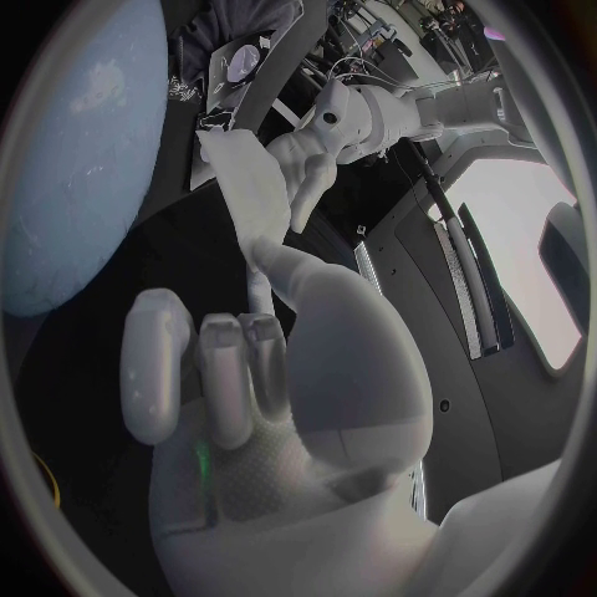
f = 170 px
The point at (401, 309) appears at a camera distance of 165cm.
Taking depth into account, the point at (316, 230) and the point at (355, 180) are 105cm apart.
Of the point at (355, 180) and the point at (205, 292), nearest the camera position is the point at (205, 292).
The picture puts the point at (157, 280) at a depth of 56cm.
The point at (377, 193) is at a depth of 229cm.
